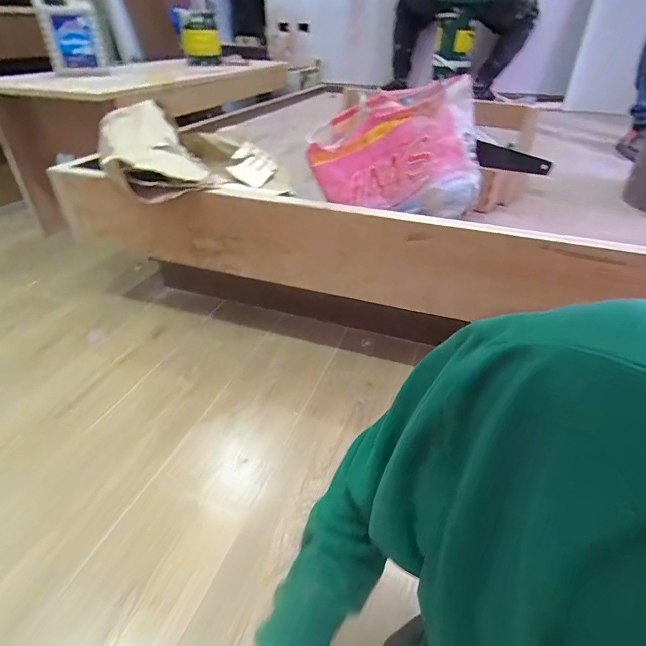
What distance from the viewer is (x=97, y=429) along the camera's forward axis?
2.826 ft

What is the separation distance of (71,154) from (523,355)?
1920 mm

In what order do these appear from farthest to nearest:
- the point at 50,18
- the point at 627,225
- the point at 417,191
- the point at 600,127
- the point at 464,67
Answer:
the point at 464,67 > the point at 600,127 > the point at 50,18 > the point at 627,225 > the point at 417,191

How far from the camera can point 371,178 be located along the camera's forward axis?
2.827 ft

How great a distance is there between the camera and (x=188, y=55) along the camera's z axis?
1920 millimetres

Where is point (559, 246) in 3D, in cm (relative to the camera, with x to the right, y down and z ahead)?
(42.0, -13.6, 71.7)

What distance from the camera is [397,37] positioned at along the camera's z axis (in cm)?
230.8

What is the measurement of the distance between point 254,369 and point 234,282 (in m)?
0.357

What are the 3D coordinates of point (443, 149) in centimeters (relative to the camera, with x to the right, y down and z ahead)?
(24.0, -34.4, 80.2)

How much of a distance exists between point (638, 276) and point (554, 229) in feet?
0.971

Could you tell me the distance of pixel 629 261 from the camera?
0.691 meters

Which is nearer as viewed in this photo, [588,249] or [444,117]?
[588,249]

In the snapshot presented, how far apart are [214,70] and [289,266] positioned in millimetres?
1319

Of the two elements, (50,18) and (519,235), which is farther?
(50,18)

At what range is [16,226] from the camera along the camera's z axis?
168.8 centimetres

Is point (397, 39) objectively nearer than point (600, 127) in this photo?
No

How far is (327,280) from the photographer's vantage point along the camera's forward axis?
920mm

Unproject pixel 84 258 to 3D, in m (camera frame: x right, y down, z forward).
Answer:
(-0.887, -0.241, 1.506)

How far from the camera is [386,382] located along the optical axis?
39.40 inches

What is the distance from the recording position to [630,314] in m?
0.172

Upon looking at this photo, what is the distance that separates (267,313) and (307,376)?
337 mm

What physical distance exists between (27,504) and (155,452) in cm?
23.0

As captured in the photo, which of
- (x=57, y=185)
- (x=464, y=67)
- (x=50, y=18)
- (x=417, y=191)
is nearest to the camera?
(x=417, y=191)
